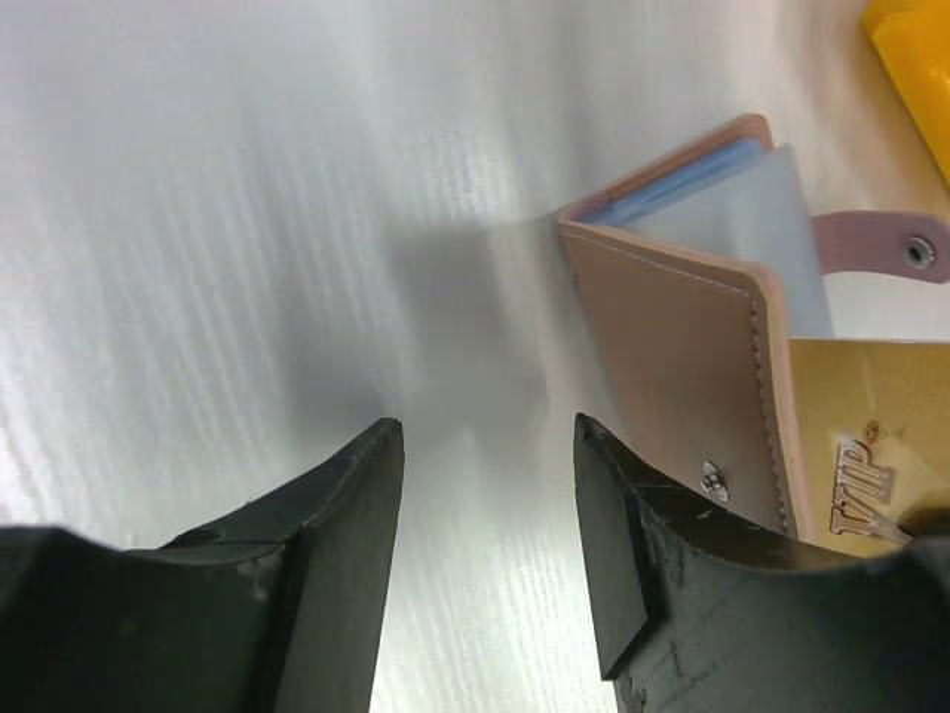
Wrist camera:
**Please estimate the fingertips' distance from the gold credit card.**
approximately 0.084 meters

